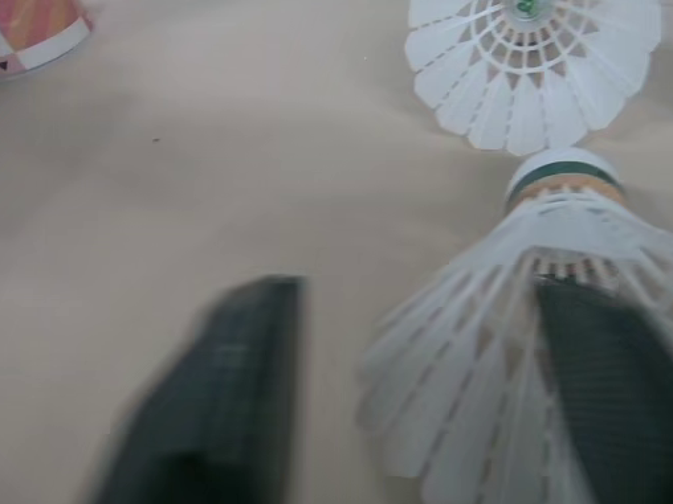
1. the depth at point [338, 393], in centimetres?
~10cm.
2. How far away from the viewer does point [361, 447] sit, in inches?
~4in.
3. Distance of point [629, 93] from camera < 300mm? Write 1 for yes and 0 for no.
1
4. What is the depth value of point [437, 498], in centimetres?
~9cm.
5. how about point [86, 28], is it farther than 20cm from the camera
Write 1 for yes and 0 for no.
1
